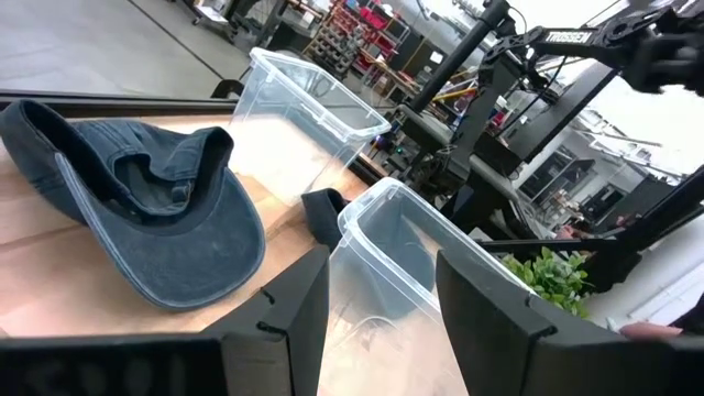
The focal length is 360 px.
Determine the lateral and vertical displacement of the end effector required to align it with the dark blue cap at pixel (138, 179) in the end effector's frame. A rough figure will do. left 24cm, then down 5cm
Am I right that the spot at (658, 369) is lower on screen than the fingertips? yes
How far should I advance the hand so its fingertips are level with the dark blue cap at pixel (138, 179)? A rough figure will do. 25cm
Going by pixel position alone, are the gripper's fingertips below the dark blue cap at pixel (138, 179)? yes
